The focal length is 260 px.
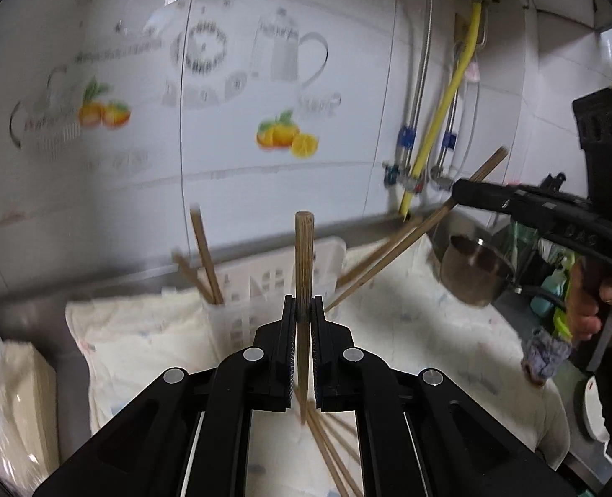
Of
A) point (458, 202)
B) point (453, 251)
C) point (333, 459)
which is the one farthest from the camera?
point (453, 251)

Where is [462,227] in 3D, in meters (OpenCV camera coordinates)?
(0.425, -0.052, 0.608)

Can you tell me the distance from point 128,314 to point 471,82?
2.685ft

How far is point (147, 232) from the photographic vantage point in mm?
290

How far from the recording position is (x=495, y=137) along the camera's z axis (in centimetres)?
46.0

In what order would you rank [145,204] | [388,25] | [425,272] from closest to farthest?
[145,204] → [388,25] → [425,272]

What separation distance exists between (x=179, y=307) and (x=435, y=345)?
1.331 ft

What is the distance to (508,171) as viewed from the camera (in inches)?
18.60

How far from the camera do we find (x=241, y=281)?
0.983 ft

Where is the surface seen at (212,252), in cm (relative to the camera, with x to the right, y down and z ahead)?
(-13.4, 0.6, 35.2)

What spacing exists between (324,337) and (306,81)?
331 mm

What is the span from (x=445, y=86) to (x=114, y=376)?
0.81 meters

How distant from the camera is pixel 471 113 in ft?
1.56

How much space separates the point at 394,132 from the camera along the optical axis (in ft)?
1.41

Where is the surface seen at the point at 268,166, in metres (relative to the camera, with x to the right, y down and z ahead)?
(-0.052, -0.113, 0.340)

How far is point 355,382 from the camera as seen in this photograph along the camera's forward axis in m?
0.07

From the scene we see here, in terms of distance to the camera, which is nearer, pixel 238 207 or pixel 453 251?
pixel 238 207

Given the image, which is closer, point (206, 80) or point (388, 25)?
point (206, 80)

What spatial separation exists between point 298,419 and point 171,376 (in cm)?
26.5

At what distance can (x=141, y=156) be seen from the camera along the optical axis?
0.24 meters

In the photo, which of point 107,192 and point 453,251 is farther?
point 453,251

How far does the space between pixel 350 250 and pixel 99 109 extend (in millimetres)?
460

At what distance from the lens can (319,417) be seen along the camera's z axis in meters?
0.27
